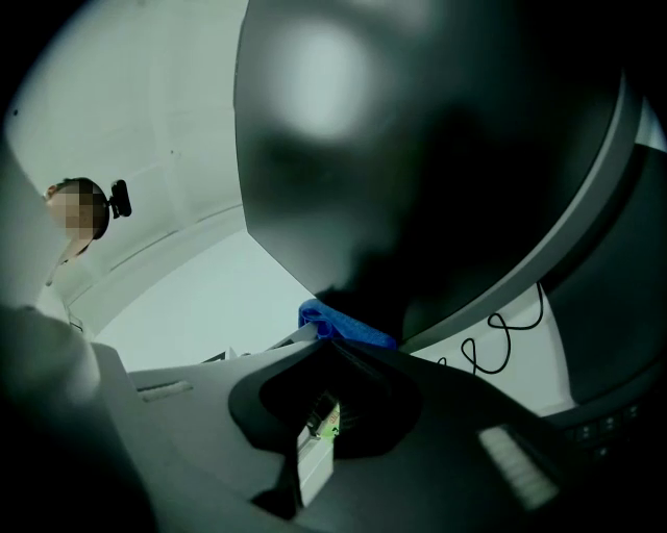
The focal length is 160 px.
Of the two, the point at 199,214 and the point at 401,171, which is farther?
the point at 199,214

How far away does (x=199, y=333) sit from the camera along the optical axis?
86.2 cm

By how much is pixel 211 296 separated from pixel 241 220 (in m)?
1.581

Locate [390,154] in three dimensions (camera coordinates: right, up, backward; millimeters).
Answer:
(36, 66, -84)

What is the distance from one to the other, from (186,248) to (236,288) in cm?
133.0

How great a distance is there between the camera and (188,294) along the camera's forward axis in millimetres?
1052

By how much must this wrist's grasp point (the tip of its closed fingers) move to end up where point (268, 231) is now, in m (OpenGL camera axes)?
(-0.089, 0.097, -0.120)

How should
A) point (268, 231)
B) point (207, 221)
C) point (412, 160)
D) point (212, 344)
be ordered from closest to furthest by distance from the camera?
point (412, 160), point (268, 231), point (212, 344), point (207, 221)

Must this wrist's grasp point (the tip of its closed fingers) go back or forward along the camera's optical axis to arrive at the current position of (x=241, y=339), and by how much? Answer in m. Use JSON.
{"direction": "forward", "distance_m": 0.816}

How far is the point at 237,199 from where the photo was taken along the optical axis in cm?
244.9

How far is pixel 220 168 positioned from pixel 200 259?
1.512 meters

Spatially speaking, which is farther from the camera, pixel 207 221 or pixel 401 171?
pixel 207 221

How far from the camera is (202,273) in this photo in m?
1.243

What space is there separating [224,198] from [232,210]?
30.2cm

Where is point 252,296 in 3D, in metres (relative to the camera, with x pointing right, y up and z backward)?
(-0.651, -0.292, -1.196)

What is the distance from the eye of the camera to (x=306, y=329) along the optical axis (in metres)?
0.182

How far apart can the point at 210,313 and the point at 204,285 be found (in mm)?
308

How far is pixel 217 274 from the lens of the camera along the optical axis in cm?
127.1

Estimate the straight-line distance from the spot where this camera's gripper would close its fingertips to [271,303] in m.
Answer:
1.218

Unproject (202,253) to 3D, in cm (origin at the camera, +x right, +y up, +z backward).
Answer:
(-139.3, 7.6, -141.7)

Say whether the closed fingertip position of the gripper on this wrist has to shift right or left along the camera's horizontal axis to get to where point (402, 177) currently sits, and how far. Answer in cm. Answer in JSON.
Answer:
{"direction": "right", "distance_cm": 5.1}

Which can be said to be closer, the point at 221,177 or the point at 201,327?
the point at 201,327

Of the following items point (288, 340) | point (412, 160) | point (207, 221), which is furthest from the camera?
point (207, 221)

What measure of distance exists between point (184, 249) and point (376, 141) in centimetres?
256.8

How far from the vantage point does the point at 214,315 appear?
0.989 meters

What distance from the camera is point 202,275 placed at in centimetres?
122.6

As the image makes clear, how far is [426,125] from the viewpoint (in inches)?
2.79
